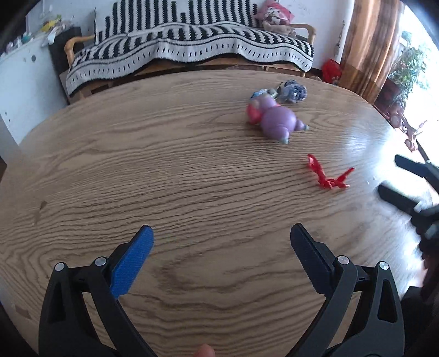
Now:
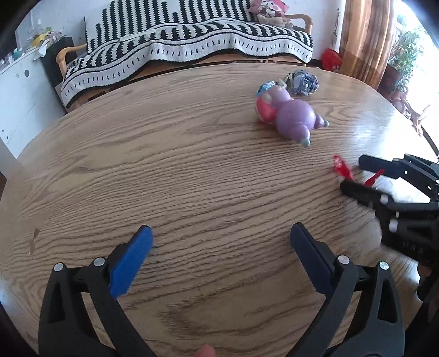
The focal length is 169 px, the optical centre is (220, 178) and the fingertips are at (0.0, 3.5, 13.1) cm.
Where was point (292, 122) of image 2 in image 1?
[273, 124]
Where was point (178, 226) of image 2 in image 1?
[175, 197]
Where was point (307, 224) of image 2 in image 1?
[280, 204]
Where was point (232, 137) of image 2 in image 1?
[225, 133]
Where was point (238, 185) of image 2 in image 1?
[226, 170]
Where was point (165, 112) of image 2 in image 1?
[168, 109]
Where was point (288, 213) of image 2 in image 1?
[264, 195]
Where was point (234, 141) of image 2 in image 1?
[226, 137]
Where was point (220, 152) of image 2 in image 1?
[213, 145]
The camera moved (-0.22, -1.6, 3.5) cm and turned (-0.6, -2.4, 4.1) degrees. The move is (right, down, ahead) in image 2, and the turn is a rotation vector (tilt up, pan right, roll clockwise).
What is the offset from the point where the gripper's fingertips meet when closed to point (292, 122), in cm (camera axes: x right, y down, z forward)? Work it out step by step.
Same point in image 1: (273, 124)
Lens distortion: too large to triangulate
Depth ≈ 13.9 cm
Right of the camera ≈ 6.6 cm
Down from the camera ≈ -5.1 cm
Offset = (right, down, depth) − fingertips = (6.6, -5.1, 13.9) − (0.0, 3.5, 13.1) = (6.6, -8.6, 0.8) cm
Between the fingers? no
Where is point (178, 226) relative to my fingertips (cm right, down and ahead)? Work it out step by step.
Same point in image 1: (175, 197)
Lens distortion: small
Without the rotation = (175, 197) rotated by (0.6, 2.4, -4.1) degrees = (184, 198)
Parallax in y = 198 − 226 = -28 px
Pixels from centre = 198 − 178 = 20 px
Depth = (focal length × move down − pixels from centre × move ahead) / parallax = (169 × (-1.6) − 20 × 3.5) / (-28) = (-270.4 − 70) / (-28) = -340.4 / (-28) = 12.2 cm
Right of the camera ≈ -3.2 cm
Down from the camera ≈ 3.6 cm
Offset = (right, down, depth) − fingertips = (-3.2, 3.6, 12.2) − (0.0, 3.5, 13.1) = (-3.2, 0.1, -0.9) cm
Between the fingers? maybe
